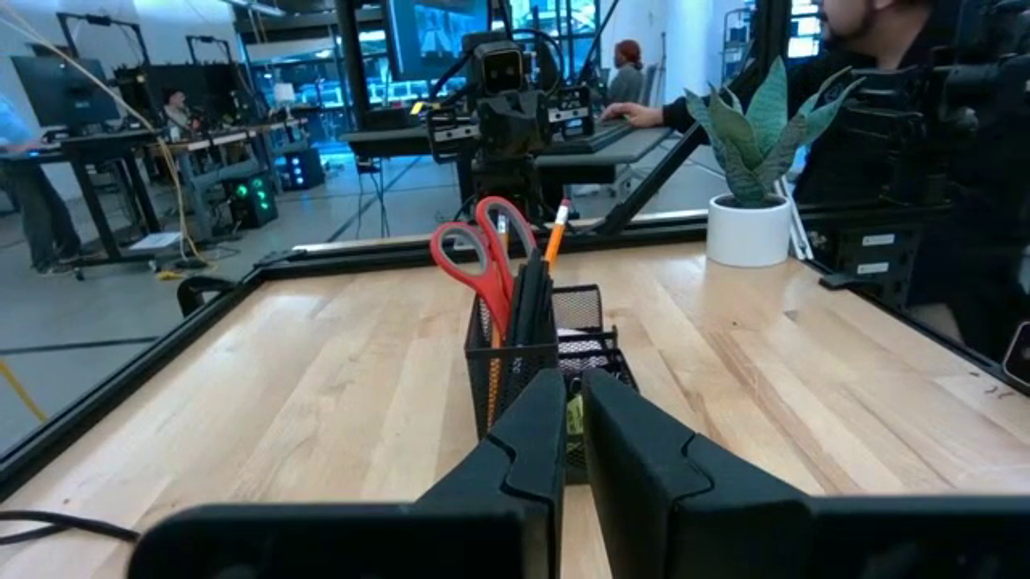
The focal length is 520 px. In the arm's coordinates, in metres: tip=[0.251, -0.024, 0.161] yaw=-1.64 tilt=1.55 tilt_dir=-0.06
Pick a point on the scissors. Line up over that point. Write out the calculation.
Scissors: at (491, 282)
Going straight down, the gripper lands: below the picture
Offset right in the picture ≈ -0.035 m
Offset up in the picture ≈ 0.236 m
Picture right, in the arm's axes = (cos(yaw), sin(yaw)) = (cos(-1.64), sin(-1.64)) = (-0.069, -0.998)
Picture up, in the arm's axes = (-sin(yaw), cos(yaw)) = (0.998, -0.069)
Move = offset right × picture right + offset up × picture up = -0.035 × (-0.069, -0.998) + 0.236 × (0.998, -0.069) = (0.238, 0.019) m
Target = tip + move = (0.251, -0.024) + (0.238, 0.019) = (0.489, -0.005) m
Length of the move = √(0.238² + 0.019²) = 0.239 m
Lined up before the move (within 0.02 m)? 0.239 ≥ 0.02, so no
